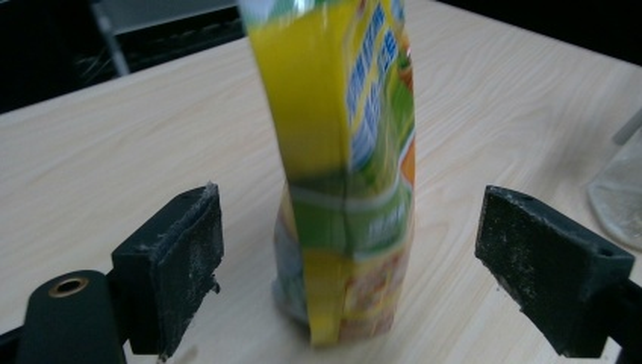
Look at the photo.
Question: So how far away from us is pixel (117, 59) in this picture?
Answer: 146 centimeters.

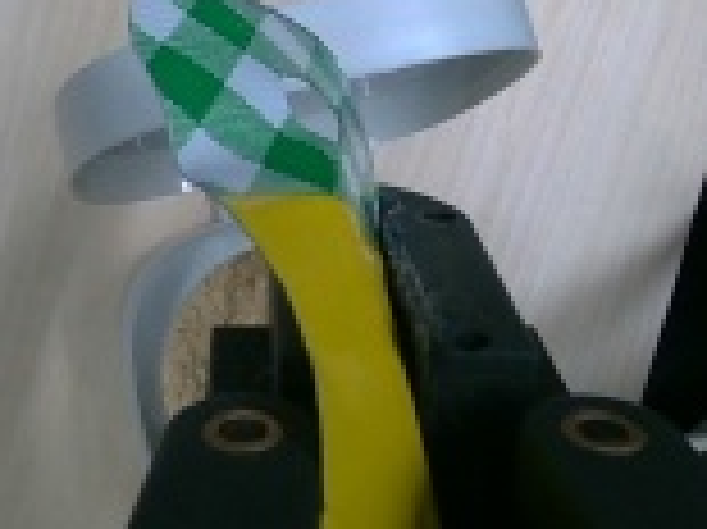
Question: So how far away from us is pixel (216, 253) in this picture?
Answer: 20 centimeters.

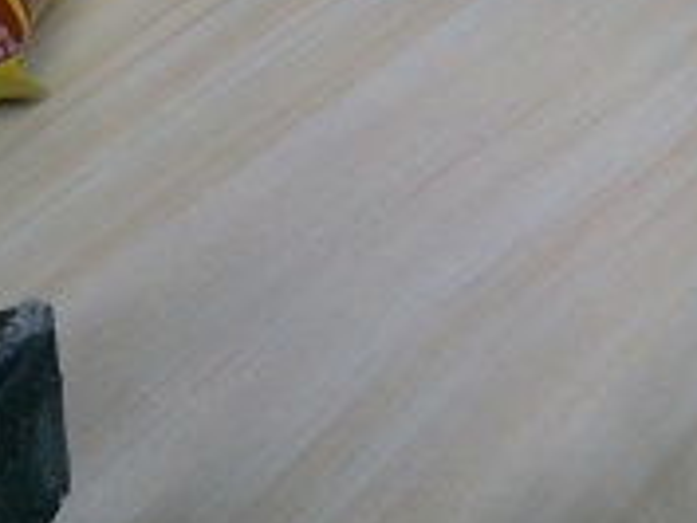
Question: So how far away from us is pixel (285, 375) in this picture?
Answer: 13 centimeters.

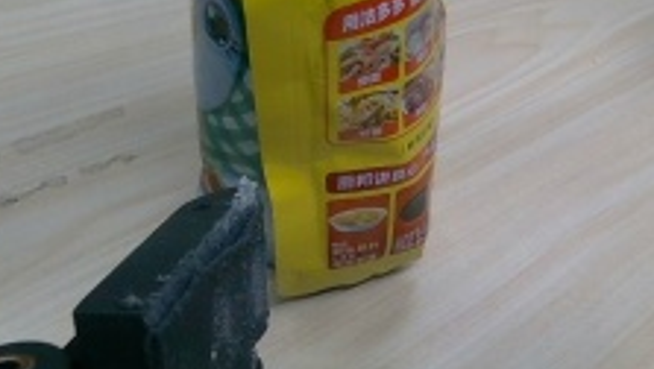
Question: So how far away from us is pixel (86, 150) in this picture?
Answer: 25 centimeters.

